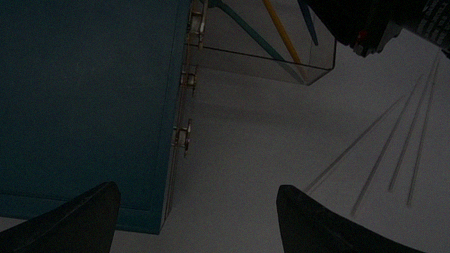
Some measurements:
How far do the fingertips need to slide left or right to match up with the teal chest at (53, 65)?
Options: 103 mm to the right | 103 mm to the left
103 mm to the left
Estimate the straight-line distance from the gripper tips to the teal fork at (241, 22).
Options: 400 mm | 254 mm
400 mm
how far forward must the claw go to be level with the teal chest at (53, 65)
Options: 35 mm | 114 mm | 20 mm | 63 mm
114 mm
